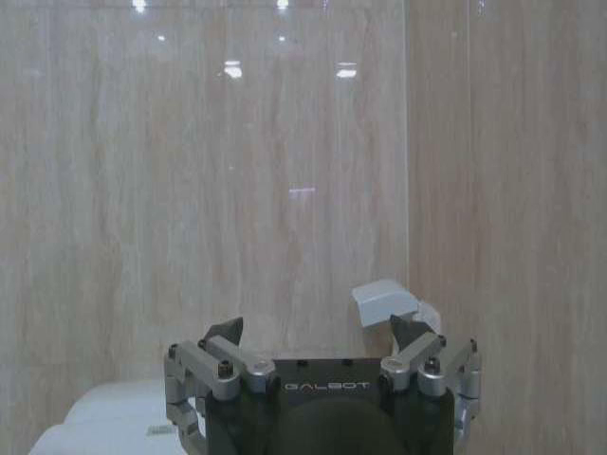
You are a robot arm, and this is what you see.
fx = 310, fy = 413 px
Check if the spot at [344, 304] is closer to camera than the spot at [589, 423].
No.
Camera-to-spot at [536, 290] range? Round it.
Approximately 0.36 metres.
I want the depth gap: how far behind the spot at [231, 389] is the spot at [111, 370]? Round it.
Approximately 0.54 metres.
